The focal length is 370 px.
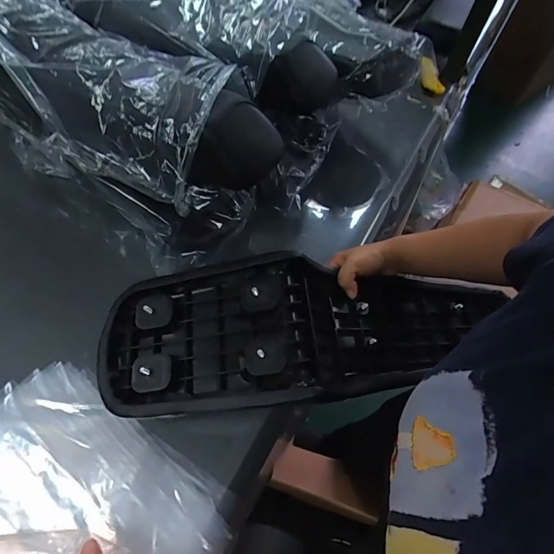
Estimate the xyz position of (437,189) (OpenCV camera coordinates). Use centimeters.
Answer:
(45.1, -24.6, 104.7)

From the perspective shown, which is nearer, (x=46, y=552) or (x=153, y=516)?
(x=46, y=552)

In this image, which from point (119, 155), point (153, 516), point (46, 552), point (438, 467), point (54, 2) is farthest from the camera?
point (54, 2)

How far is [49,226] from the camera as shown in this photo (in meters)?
0.76

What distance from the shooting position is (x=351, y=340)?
504 millimetres

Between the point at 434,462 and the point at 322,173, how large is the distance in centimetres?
57.6

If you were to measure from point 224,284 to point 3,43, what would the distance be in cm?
45.5

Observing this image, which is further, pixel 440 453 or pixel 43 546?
pixel 43 546

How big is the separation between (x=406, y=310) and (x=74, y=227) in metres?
0.69

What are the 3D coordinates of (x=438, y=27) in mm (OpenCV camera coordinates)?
(439, -676, 1012)

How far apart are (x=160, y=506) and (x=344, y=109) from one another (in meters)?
0.71

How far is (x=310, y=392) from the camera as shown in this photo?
0.42 m

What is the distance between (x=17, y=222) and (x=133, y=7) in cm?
44.0

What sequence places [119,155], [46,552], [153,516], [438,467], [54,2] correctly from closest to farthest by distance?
[438,467]
[46,552]
[153,516]
[119,155]
[54,2]

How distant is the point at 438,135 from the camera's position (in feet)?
2.80

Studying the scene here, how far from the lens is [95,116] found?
482 mm

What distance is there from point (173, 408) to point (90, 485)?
141mm

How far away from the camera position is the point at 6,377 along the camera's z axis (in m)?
0.51

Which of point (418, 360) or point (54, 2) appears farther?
point (54, 2)

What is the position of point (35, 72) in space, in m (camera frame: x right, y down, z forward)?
(-0.329, -0.278, 0.508)

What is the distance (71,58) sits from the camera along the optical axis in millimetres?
520

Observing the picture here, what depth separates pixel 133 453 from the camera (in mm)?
465

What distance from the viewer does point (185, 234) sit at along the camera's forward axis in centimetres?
56.2
